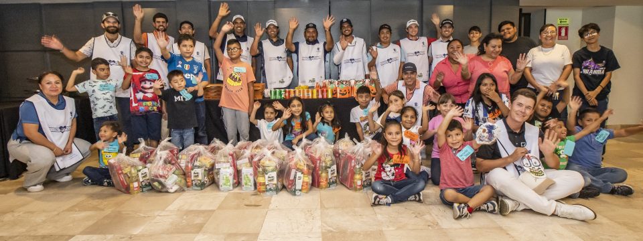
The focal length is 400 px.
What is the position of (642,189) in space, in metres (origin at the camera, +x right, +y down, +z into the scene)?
(3.12, 0.67, 3.91)

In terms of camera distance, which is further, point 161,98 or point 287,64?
point 287,64

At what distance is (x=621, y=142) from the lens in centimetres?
655

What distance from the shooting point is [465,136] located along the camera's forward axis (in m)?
3.89

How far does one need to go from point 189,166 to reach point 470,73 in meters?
3.37

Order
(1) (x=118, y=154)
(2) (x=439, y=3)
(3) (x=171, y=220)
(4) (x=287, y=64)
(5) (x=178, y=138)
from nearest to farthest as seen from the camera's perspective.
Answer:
(3) (x=171, y=220), (1) (x=118, y=154), (5) (x=178, y=138), (4) (x=287, y=64), (2) (x=439, y=3)

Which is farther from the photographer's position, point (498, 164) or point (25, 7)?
point (25, 7)

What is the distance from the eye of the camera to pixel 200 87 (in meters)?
4.93

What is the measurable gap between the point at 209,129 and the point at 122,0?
4014 mm

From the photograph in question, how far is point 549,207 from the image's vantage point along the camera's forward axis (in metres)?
3.13

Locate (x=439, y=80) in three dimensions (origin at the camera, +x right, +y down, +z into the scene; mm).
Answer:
(1497, -505, 5094)

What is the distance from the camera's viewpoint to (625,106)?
8695 millimetres

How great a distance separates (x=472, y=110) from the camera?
170 inches

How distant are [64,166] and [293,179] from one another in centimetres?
263

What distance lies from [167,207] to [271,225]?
1076mm

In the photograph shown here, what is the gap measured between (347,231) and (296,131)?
222cm

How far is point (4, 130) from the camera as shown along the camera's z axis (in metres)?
4.59

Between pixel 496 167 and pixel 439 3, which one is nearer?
pixel 496 167

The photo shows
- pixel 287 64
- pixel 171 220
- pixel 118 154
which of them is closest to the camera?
pixel 171 220

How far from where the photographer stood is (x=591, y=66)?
520 centimetres

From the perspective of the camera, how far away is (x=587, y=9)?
352 inches

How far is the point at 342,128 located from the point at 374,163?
1.60 m

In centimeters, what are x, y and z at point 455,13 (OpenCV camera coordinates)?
(263, -209, 787)
